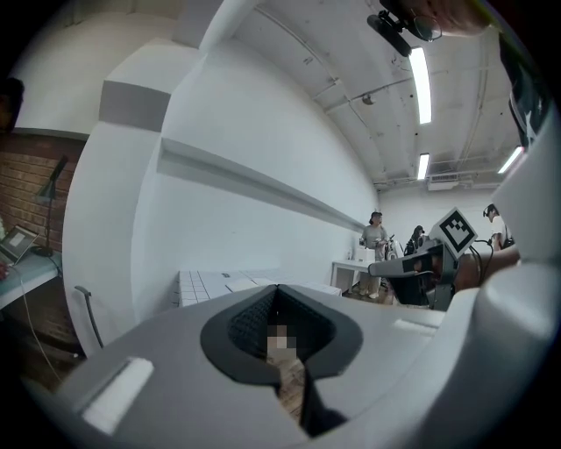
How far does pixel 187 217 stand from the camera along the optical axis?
0.646 metres

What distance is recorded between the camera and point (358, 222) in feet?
7.075

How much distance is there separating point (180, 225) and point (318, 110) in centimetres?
198.7

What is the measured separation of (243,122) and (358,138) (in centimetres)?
234.9

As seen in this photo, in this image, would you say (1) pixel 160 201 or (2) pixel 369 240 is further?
(2) pixel 369 240

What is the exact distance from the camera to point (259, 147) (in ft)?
2.537

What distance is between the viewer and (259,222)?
97.4cm

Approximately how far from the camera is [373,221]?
232.4 cm

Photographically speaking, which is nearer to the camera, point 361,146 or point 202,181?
point 202,181

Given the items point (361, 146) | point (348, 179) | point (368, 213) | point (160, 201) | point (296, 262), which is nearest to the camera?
point (160, 201)

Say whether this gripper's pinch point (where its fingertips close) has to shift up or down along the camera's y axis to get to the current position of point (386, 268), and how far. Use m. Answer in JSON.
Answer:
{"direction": "down", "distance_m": 0.024}

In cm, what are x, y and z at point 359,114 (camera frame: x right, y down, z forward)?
(122.4, -164.3, 148.9)

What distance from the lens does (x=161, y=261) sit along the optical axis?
0.548 metres

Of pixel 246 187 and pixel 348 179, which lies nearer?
pixel 246 187

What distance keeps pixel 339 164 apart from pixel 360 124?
96.7 cm

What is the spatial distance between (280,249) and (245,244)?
330mm

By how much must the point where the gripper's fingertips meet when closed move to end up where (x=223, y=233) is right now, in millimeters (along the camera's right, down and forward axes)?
(-357, 16, 678)

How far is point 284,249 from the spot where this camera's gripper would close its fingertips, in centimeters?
105.2

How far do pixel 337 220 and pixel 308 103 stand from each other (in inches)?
62.53

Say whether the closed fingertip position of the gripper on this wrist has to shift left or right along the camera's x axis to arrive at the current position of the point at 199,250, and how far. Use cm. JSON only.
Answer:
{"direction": "left", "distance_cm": 46.7}

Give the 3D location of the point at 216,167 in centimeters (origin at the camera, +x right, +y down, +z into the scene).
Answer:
(-38.6, -34.0, 74.7)

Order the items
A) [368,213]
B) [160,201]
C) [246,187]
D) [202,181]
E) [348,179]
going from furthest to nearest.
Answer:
[368,213], [348,179], [246,187], [202,181], [160,201]

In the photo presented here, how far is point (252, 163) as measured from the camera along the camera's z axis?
746mm

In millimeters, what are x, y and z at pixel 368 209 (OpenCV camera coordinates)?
(2040, -306, 2680)

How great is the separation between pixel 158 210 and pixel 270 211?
2.443 feet

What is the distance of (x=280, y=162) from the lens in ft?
2.956

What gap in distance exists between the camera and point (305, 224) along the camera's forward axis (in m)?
1.343
